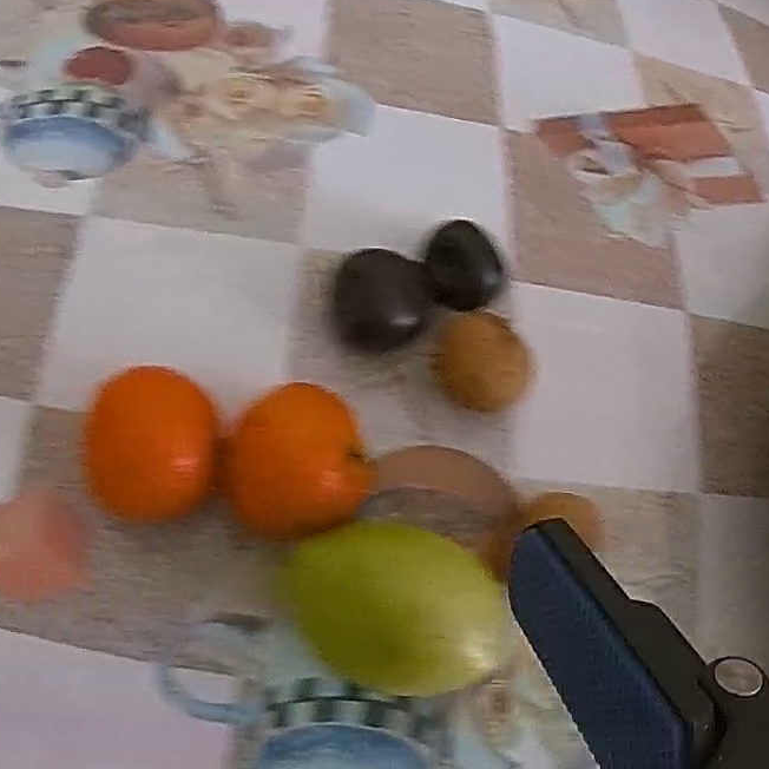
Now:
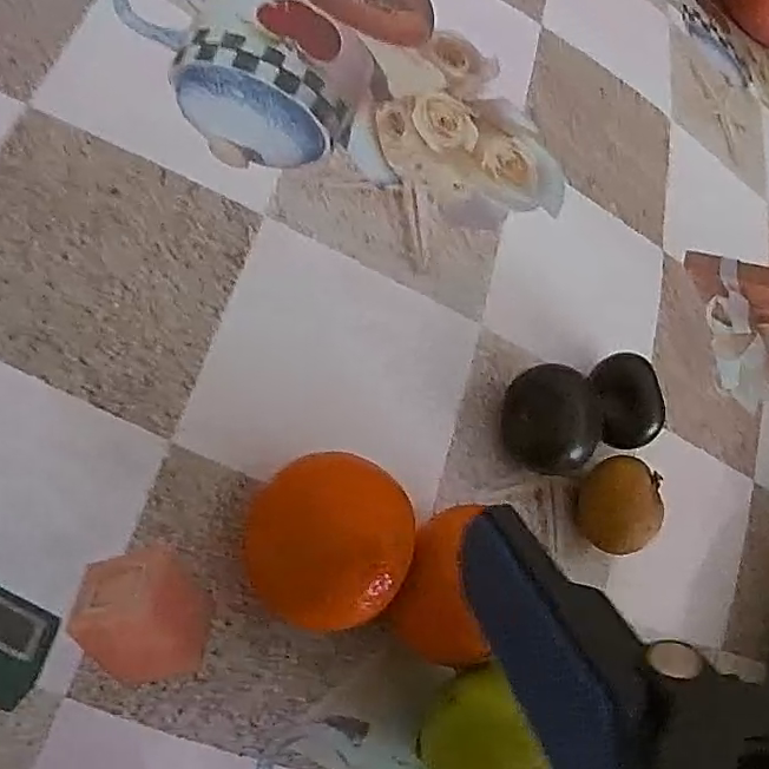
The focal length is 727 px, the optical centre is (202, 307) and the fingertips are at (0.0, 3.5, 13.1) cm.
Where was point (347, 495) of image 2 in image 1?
[142, 400]
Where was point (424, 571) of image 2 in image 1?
[248, 452]
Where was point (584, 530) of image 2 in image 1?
[459, 401]
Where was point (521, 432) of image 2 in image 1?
[345, 320]
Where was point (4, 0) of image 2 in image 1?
out of view
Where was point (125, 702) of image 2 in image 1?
[30, 621]
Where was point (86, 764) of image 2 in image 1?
[10, 683]
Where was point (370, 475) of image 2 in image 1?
[163, 379]
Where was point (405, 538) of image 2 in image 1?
[201, 422]
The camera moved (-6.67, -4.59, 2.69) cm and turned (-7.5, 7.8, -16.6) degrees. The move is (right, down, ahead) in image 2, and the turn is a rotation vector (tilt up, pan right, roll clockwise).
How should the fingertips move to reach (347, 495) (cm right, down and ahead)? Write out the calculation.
In image 1: (142, 400)
Lens distortion: small
Corrected for the turn = (142, 400) rotated by (7.5, -7.8, 16.6) degrees = (32, 271)
Parallax in x = 32 − 347 = -315 px
Pixels from centre = 32 − 202 = -170 px
Depth = (focal length × move right − pixels from centre × move ahead) ÷ parallax = (727 × (-6.67) − (-170) × 2.69) ÷ (-315) = (-4849.09 − (-457.3)) ÷ (-315) = -4391.79 ÷ (-315) = 13.9 cm
Right of the camera ≈ 2.9 cm
Down from the camera ≈ 3.7 cm
Offset = (right, down, depth) − fingertips = (2.9, 3.7, 13.9) − (0.0, 3.5, 13.1) = (2.9, 0.2, 0.8) cm
Between the fingers? maybe
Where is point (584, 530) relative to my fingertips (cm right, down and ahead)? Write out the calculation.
In image 1: (459, 401)
Lens distortion: too large to triangulate
Estimated depth ≈ 16.8 cm
Right of the camera ≈ 10.2 cm
Down from the camera ≈ 5.9 cm
Offset = (right, down, depth) − fingertips = (10.2, 5.9, 16.8) − (0.0, 3.5, 13.1) = (10.2, 2.4, 3.7) cm
Between the fingers? no
